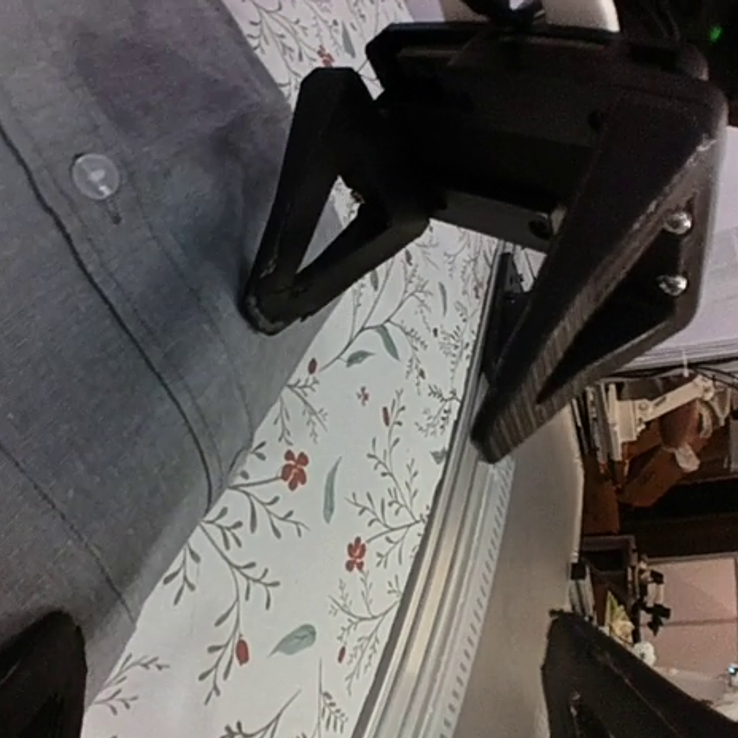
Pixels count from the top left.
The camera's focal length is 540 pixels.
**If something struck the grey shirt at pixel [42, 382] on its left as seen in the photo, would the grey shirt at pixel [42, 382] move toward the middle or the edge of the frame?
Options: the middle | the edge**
the middle

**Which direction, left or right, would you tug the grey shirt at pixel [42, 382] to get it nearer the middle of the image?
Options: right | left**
right

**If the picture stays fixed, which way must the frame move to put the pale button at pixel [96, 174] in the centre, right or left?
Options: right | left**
left

